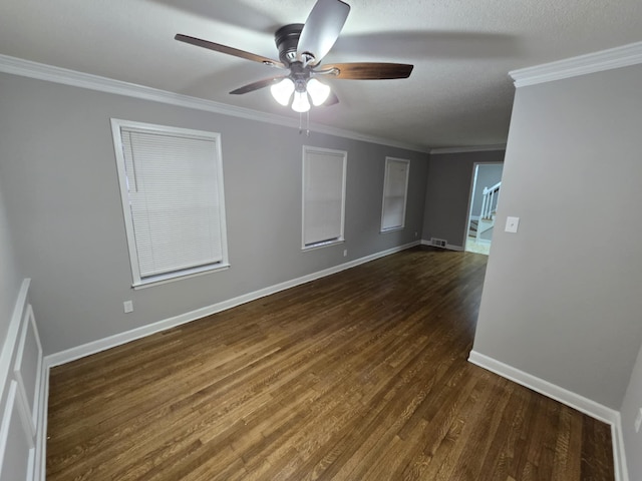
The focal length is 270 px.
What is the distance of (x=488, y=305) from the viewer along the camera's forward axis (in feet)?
7.37

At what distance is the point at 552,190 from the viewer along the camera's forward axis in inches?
73.2

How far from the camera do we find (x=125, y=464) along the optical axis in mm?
1486

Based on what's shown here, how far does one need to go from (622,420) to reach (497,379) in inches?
26.9

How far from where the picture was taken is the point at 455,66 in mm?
1786

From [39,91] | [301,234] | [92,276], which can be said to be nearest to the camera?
[39,91]

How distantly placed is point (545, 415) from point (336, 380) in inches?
57.8

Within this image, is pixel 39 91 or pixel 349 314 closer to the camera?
pixel 39 91

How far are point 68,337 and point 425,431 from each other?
2909 mm

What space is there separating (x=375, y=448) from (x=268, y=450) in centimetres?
64

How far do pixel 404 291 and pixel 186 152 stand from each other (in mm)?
3298

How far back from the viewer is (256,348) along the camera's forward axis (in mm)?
2547

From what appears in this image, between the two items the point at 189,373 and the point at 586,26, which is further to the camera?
the point at 189,373

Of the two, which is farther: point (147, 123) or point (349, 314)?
point (349, 314)

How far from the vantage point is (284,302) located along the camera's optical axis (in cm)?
348

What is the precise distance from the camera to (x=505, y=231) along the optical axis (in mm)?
2080

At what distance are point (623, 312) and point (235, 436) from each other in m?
2.59

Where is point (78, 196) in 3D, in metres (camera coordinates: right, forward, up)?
(-1.96, 2.16, 0.35)

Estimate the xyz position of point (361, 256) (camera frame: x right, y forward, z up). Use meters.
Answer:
(0.78, 5.12, -0.30)

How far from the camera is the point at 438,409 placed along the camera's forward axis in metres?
1.89

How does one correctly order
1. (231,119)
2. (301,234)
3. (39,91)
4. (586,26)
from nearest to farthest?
(586,26) < (39,91) < (231,119) < (301,234)

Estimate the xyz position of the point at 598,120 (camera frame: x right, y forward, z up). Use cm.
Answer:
(173, 166, 75)

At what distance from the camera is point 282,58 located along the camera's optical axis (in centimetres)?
142
